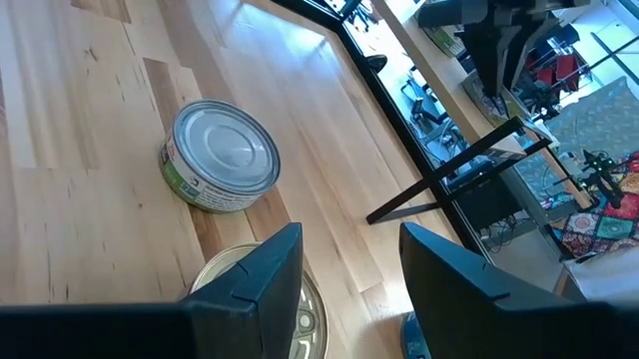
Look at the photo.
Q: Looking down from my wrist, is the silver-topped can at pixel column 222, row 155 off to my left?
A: Yes.
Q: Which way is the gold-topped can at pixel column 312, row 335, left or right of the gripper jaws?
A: Left.
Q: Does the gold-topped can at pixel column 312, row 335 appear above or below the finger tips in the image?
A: The gold-topped can at pixel column 312, row 335 appears below the finger tips in the image.
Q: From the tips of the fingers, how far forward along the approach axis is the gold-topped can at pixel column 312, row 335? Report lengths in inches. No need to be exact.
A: Approx. 2 inches.
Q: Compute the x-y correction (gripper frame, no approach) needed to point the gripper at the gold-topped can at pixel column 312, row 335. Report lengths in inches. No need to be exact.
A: 1 inch left / 4 inches down.
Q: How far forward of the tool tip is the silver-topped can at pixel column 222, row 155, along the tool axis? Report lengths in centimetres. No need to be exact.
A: Approx. 13 centimetres.
